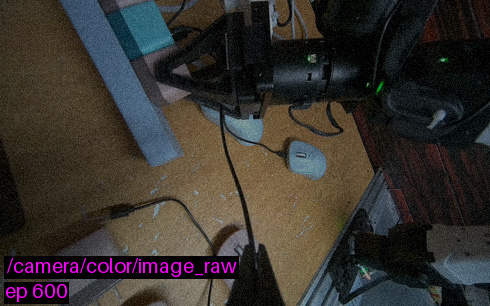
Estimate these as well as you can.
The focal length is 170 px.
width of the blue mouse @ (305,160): 0.057 m
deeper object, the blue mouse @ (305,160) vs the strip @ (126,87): the blue mouse
